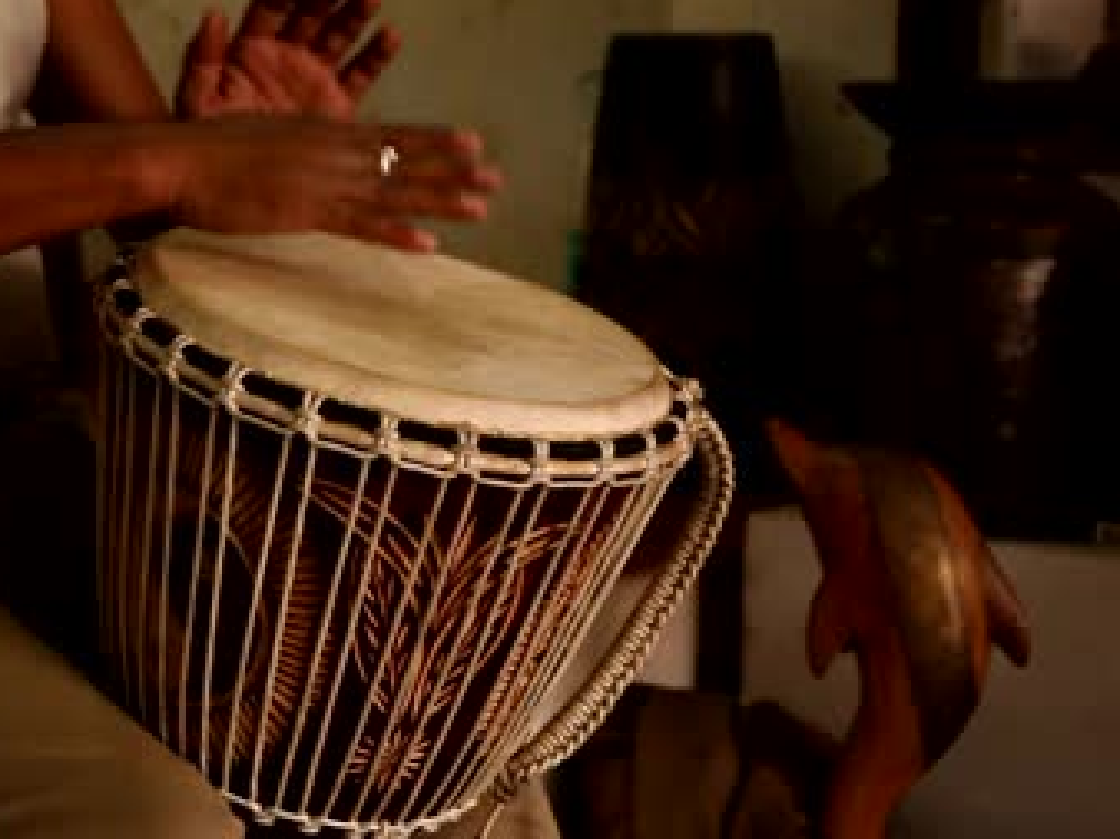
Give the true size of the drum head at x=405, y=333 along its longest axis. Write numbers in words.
Thirty-one centimetres
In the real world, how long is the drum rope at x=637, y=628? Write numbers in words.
Twenty-five centimetres
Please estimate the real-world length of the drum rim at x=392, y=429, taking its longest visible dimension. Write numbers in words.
Thirty-two centimetres
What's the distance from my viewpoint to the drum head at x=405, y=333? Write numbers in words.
One hundred seventy-six centimetres
